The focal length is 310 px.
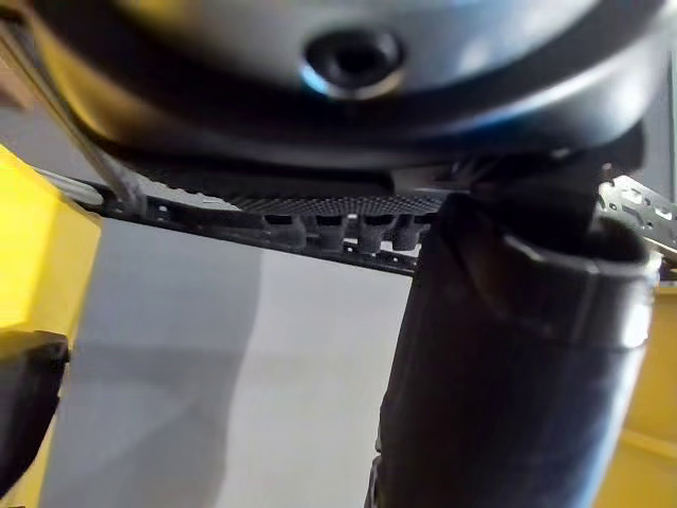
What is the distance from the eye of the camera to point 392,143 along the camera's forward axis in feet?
0.16

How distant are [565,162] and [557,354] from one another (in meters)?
0.03

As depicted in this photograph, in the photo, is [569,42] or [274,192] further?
[274,192]

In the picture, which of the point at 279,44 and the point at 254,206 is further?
the point at 254,206

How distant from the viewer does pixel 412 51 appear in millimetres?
44

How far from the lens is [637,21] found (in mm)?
41

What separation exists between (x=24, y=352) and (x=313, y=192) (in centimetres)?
29.2

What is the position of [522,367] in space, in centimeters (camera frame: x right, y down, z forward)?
(2.7, 1.5, 5.1)

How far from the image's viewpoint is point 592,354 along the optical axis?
0.05 meters

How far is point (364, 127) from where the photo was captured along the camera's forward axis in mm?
49

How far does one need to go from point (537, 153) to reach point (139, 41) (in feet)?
0.20

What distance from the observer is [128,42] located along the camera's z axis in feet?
0.14

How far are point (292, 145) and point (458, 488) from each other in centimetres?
7.0

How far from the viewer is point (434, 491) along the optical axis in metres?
0.07

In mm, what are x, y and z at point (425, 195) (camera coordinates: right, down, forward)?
(14, -15, 62)

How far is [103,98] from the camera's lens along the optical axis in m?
0.05

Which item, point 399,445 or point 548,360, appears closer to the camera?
point 548,360

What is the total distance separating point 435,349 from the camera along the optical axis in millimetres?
62

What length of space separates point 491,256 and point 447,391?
2.7cm

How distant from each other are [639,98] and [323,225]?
79 millimetres

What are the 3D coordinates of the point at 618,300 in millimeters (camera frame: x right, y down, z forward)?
(38, 4, 46)
